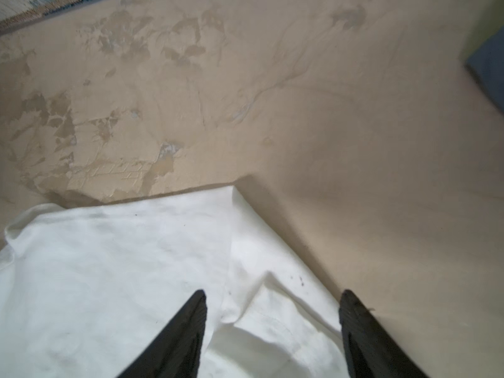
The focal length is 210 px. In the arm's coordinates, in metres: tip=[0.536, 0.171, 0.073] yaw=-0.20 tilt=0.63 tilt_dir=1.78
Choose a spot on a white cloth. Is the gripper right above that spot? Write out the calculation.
White cloth: at (95, 273)
Where the gripper would land: (292, 274)
Error right in the image ≈ -0.180 m
Error up in the image ≈ -0.011 m
Image right, in the arm's axes = (cos(yaw), sin(yaw)) = (cos(-0.20), sin(-0.20)) = (0.980, -0.199)
Image up, in the arm's axes = (-sin(yaw), cos(yaw)) = (0.199, 0.980)
Move = error right × image right + error up × image up = -0.180 × (0.980, -0.199) + (-0.011) × (0.199, 0.980) = (-0.179, 0.025) m
Goal = tip + move = (0.536, 0.171) + (-0.179, 0.025) = (0.357, 0.196) m
Distance to move = √((-0.179)² + 0.025²) = 0.181 m
Lined up (within 0.02 m)? 0.181 ≥ 0.02, so no
